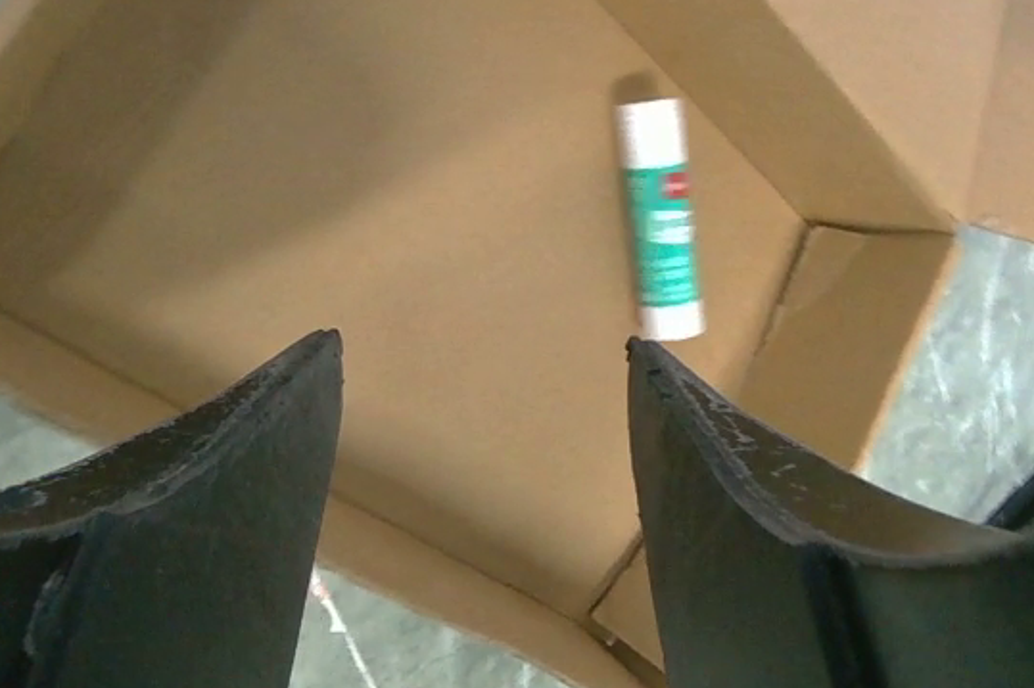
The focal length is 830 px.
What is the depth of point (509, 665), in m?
0.282
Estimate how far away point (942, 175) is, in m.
0.283
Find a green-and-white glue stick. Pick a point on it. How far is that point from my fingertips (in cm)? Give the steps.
Where the fingertips would meet: pixel (483, 351), depth ≈ 14.9 cm
Green-and-white glue stick: pixel (653, 115), depth ≈ 26.9 cm
Forward = object depth − fingertip depth = 26.9 − 14.9 = 12.0 cm
Right of the fingertips ≈ 5.0 cm
Down from the fingertips ≈ -6.2 cm
Distance = √(forward² + right² + down²) = √(12.0² + 5.0² + (-6.2)²) = 14.4 cm
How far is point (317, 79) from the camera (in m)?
0.230
